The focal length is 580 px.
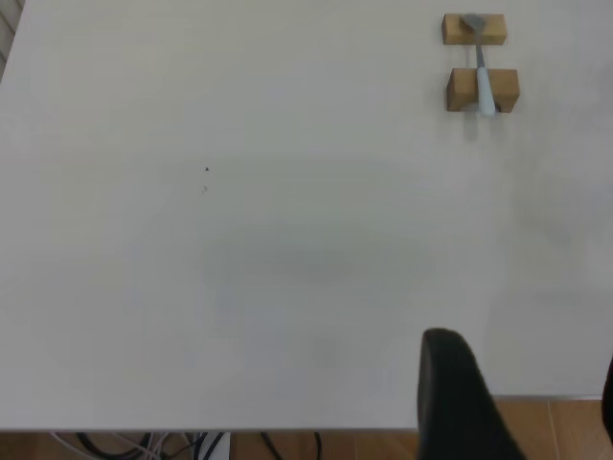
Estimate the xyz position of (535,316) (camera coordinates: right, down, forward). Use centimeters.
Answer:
(18.4, 6.6, 48.9)

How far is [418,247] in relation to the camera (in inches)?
20.26

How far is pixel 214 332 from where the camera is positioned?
483 mm

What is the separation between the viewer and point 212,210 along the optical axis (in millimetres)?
529

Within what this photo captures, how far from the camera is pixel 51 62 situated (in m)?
0.60

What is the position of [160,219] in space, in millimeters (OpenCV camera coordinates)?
(-136, -16, 525)

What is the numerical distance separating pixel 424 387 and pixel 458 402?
0.02 metres

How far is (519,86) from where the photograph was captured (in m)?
0.59

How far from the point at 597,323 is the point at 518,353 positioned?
0.236 feet

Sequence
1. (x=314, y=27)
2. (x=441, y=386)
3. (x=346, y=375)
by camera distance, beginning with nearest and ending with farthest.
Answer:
1. (x=441, y=386)
2. (x=346, y=375)
3. (x=314, y=27)

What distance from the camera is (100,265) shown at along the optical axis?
507 mm

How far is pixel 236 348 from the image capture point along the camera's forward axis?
1.566 feet

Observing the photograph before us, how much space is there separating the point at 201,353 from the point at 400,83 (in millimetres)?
325

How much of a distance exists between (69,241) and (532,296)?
39.9 centimetres

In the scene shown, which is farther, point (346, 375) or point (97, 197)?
point (97, 197)

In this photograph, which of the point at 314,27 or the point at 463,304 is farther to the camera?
the point at 314,27

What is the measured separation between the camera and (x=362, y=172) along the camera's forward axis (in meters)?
0.55
